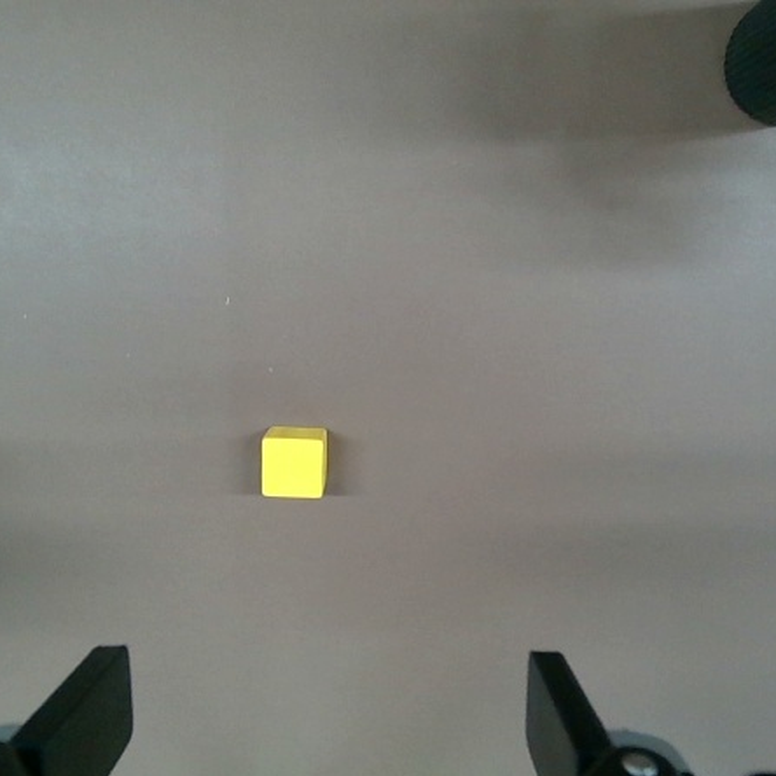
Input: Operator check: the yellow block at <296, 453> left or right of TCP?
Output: left
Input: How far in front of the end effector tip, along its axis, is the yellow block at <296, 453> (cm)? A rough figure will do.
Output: 38
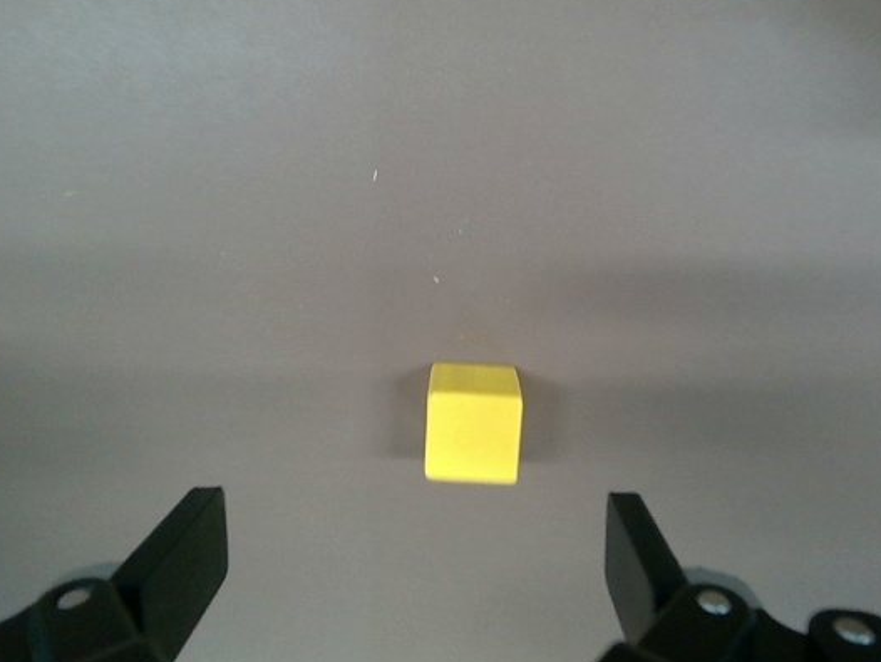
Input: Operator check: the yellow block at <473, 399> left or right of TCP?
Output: right
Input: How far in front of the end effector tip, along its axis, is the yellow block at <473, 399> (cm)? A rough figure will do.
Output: 17
